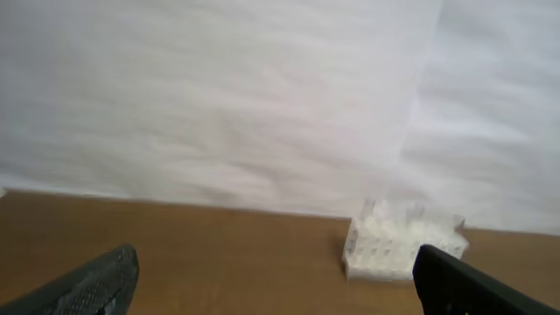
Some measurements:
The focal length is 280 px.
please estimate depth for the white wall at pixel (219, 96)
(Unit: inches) 21.3 in from the camera.
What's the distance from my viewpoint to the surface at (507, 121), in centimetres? The depth is 57.4 cm.
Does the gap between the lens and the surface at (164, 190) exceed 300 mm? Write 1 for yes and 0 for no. 1
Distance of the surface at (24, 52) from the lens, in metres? Its depth is about 0.506 m.
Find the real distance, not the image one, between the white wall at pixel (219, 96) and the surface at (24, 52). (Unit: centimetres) Just about 35.3 cm.
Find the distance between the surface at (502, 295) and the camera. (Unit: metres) It's 0.065 m away.
